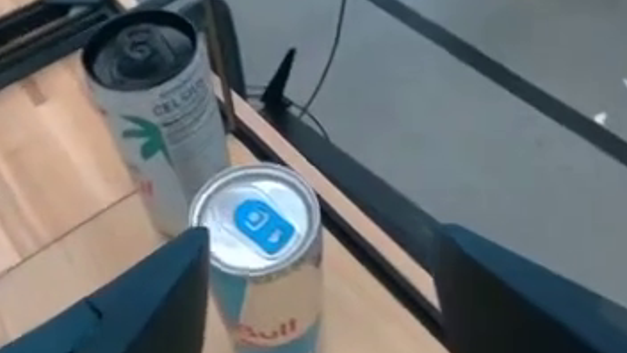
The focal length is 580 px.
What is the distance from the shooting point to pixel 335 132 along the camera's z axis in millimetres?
1580

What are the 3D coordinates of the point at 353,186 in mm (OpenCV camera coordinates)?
(57, 14, 860)

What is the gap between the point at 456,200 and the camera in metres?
1.440

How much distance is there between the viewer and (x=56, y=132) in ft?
1.642

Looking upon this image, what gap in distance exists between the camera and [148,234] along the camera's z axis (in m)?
0.384

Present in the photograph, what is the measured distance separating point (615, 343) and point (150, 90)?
21.5 cm

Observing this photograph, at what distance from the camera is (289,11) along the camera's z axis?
76.12 inches

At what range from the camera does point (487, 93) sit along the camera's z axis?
164.7 centimetres

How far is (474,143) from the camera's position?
1.544 meters

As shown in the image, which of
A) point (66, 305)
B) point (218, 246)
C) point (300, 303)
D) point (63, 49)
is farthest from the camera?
point (63, 49)

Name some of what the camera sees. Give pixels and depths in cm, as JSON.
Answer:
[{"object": "blue-topped can", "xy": [262, 268], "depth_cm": 21.8}]

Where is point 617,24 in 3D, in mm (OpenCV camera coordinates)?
(921, -465, 1797)

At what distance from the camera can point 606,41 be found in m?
1.751

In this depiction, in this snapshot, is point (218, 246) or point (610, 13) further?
point (610, 13)

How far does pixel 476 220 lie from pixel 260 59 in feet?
2.695

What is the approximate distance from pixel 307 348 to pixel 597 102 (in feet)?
5.113

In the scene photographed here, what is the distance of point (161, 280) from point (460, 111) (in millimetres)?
1598

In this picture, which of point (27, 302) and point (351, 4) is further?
point (351, 4)
